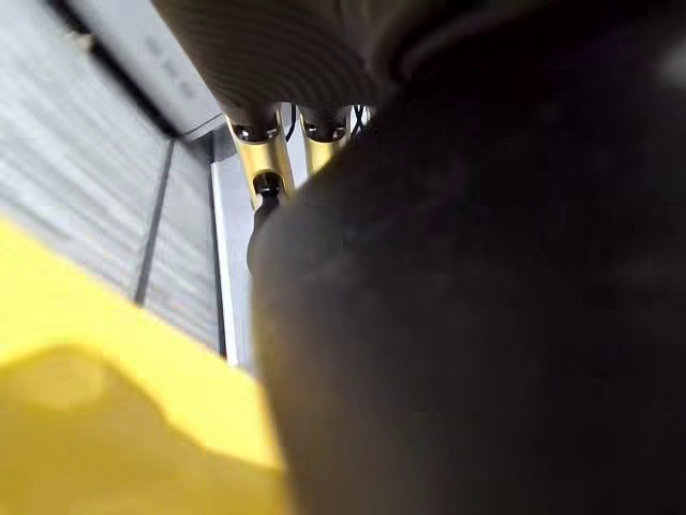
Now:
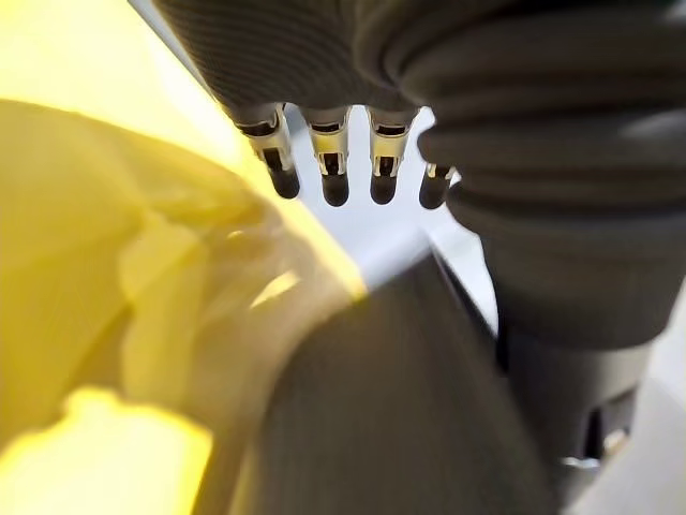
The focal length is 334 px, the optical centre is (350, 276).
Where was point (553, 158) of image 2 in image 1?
on the gripper
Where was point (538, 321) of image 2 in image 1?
on the gripper
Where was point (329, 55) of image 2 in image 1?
on the gripper
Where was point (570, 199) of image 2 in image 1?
on the gripper
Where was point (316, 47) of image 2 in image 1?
on the gripper
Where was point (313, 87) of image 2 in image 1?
on the gripper
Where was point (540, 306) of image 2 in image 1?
on the gripper
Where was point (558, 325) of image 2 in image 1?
on the gripper
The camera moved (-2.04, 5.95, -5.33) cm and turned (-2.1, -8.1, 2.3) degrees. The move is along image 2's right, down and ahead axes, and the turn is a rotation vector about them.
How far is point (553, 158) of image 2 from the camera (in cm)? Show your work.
Same point in image 1: it moves with the camera, so can't triangulate
Depth by eye: about 4.7 cm
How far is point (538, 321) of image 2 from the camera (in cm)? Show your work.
Same point in image 1: it moves with the camera, so can't triangulate
Depth by eye: about 6.6 cm
